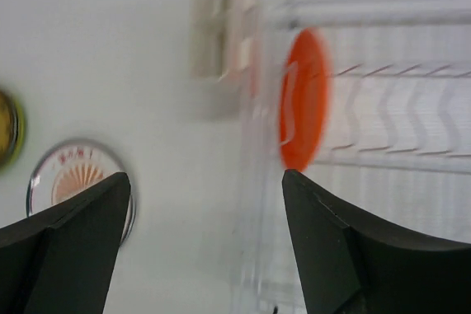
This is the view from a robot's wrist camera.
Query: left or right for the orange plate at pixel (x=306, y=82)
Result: right
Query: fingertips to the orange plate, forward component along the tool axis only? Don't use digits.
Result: sixteen centimetres
